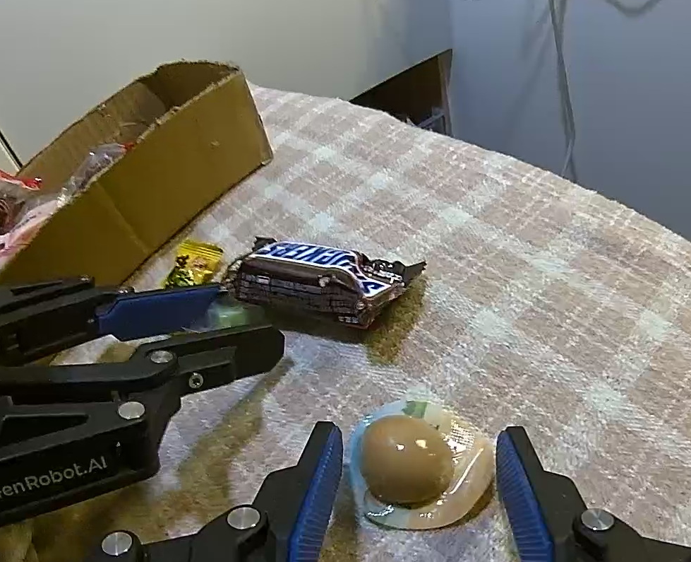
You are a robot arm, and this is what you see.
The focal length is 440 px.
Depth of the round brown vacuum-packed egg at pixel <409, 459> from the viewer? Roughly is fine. Roughly 11 cm.
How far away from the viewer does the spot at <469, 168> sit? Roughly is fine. Roughly 21 cm.
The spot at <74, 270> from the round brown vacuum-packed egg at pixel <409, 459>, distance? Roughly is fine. Close to 19 cm.
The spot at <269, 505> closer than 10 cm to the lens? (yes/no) Yes
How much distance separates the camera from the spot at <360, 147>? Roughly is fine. Its depth is about 25 cm.
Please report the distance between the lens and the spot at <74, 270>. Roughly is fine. The spot at <74, 270> sits about 20 cm away.
